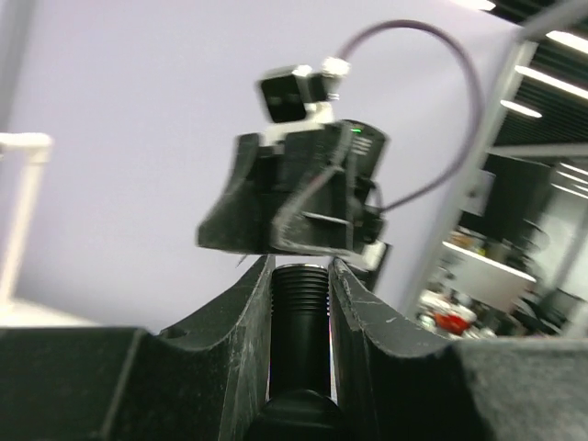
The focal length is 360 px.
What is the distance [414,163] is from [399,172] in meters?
0.040

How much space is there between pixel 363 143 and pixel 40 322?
30.84 inches

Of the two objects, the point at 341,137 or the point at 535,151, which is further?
the point at 535,151

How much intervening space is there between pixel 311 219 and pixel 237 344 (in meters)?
0.163

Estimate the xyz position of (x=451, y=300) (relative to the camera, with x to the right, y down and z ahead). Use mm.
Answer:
(599, 312, 1399)

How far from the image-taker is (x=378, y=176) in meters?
0.809

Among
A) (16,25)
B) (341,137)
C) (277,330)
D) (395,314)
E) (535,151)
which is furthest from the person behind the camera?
(535,151)

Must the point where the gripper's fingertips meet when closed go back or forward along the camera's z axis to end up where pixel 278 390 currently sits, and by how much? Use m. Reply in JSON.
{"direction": "back", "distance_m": 0.035}

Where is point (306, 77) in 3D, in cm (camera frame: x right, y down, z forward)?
(0.6, -11.6, 29.0)

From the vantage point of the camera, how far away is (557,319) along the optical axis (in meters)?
3.829

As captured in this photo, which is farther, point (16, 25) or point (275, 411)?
point (16, 25)

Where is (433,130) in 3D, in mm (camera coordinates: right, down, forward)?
(298, -202, 792)

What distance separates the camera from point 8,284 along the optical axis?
67.7cm

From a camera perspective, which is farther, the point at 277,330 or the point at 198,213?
the point at 198,213

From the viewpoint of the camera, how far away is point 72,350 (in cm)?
3.3

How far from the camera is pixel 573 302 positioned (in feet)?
12.551

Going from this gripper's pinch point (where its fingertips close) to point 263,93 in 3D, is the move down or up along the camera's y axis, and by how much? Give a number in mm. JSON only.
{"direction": "up", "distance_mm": 128}

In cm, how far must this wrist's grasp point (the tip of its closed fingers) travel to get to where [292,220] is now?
5.9

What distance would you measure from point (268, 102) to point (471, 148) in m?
0.641

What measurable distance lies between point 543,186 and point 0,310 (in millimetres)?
1197

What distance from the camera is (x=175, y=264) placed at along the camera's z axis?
2.769 feet

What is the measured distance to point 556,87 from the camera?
3.334 metres

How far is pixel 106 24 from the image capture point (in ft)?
2.466

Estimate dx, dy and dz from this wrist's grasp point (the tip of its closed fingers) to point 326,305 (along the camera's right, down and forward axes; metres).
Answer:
(0.009, 0.012, -0.018)

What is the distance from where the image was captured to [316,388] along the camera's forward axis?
114 mm

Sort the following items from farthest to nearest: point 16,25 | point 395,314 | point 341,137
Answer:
1. point 16,25
2. point 341,137
3. point 395,314

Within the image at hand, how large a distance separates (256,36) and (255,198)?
1.992 ft
